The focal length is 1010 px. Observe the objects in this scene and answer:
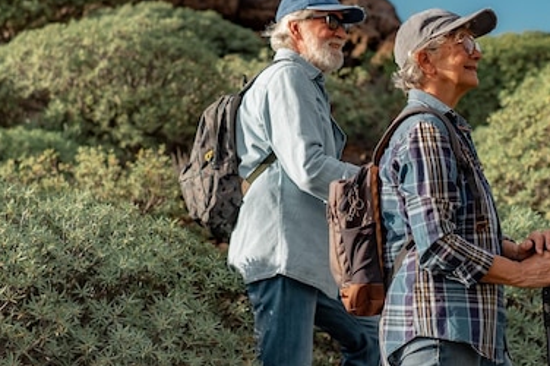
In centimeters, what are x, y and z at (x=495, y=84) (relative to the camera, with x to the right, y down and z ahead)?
(365, -163, 1659)

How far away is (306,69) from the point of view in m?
4.04

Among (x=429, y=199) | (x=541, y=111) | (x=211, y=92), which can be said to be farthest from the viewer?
(x=211, y=92)

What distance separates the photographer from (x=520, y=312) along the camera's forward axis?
532 centimetres

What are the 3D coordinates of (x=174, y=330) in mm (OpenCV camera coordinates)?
(-399, 587, 4097)

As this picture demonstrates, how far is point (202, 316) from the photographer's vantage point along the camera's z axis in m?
4.34

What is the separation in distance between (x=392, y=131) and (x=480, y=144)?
786 centimetres

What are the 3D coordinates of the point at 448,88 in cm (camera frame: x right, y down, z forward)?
(55, -30, 319)

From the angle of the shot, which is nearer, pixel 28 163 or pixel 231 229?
pixel 231 229

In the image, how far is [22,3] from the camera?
1667 centimetres

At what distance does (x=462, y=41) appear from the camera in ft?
10.4

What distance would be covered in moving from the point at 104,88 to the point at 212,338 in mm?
7681

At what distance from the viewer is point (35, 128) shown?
37.8 feet

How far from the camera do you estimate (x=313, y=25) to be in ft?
13.6

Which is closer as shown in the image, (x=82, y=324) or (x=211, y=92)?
(x=82, y=324)

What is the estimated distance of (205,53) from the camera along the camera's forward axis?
1226 centimetres

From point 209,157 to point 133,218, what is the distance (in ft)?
3.63

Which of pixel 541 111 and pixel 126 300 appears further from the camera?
pixel 541 111

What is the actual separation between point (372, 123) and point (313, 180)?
1030 cm

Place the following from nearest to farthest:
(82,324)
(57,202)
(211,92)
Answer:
(82,324) → (57,202) → (211,92)

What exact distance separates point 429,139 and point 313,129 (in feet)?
3.06

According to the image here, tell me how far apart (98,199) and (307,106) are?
2705 millimetres

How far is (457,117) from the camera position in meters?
3.18
